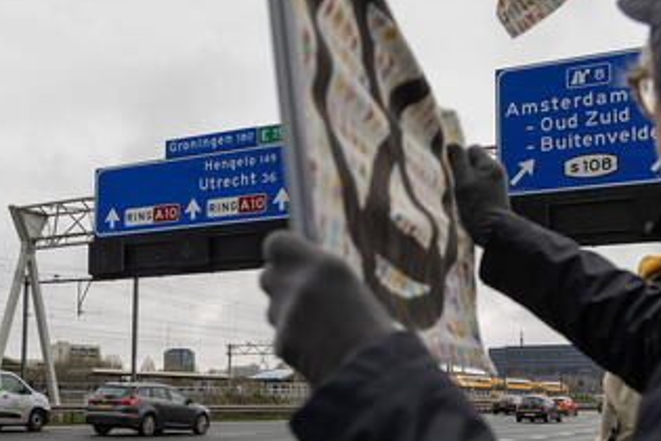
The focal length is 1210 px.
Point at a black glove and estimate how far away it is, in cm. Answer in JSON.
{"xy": [317, 307], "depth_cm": 103.8}
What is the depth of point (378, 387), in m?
0.984
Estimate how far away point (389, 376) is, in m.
0.985
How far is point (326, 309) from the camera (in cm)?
103.7
